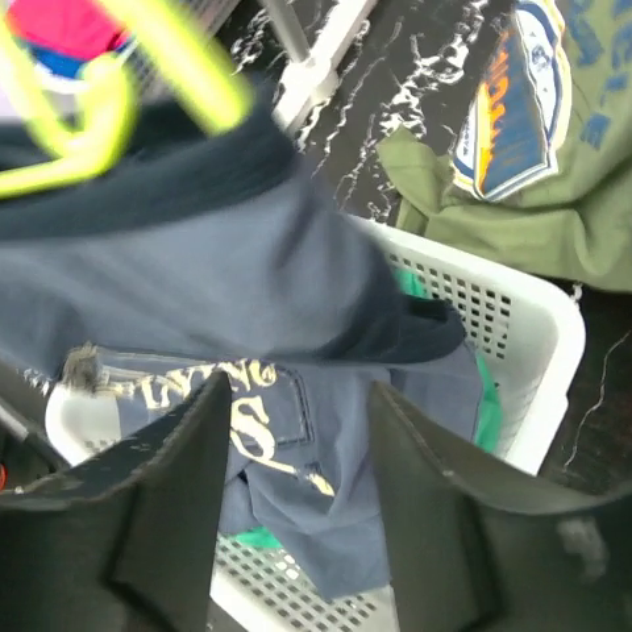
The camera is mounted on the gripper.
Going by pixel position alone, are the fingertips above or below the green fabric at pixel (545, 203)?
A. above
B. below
B.
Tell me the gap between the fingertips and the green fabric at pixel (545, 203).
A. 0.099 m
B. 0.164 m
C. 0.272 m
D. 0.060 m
C.
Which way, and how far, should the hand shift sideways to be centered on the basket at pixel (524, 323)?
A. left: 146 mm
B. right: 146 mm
B.
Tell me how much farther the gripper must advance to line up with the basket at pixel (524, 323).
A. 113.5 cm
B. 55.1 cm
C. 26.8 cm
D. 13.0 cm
D.
